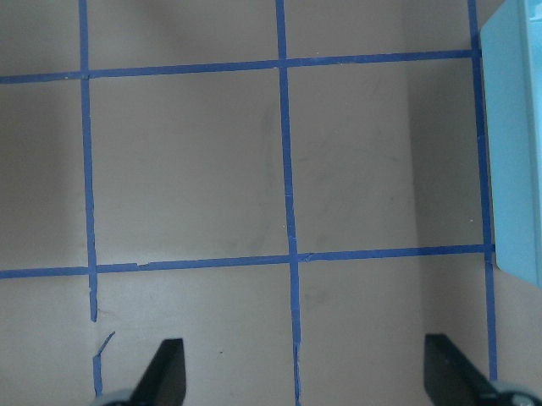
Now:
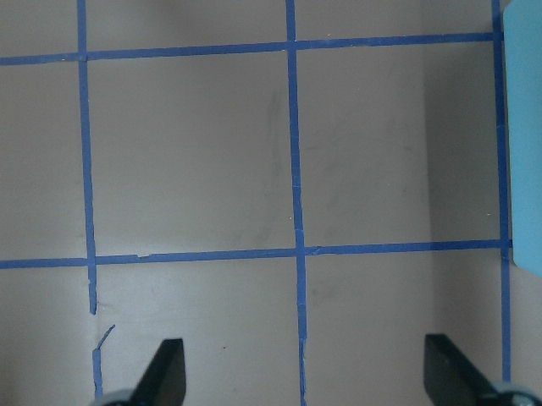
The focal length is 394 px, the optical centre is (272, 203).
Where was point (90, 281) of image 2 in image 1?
[90, 289]
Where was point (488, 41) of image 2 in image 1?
[467, 58]
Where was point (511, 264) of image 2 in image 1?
[495, 267]
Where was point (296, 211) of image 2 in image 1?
[289, 220]
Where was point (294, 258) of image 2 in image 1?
[287, 264]
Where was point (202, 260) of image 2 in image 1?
[199, 267]
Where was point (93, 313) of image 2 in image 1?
[94, 320]
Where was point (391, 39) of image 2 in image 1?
[376, 56]
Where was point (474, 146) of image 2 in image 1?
[457, 156]
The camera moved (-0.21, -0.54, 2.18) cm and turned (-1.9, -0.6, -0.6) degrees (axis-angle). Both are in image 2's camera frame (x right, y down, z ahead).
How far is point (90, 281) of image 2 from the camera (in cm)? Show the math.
Match in image 1: (90, 289)
Lens distortion: small
Corrected for the turn = (90, 289) rotated by (1.9, 0.6, 0.6) degrees = (95, 273)
Parallax in y = 273 − 281 = -8 px, too small to triangulate
Estimated depth ≈ 46.9 cm
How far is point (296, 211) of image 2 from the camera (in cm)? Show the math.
Match in image 1: (289, 220)
Lens distortion: small
Corrected for the turn = (289, 220) rotated by (1.9, 0.6, 0.6) degrees = (293, 207)
Parallax in y = 207 − 211 = -4 px, too small to triangulate
Estimated depth ≈ 46.4 cm
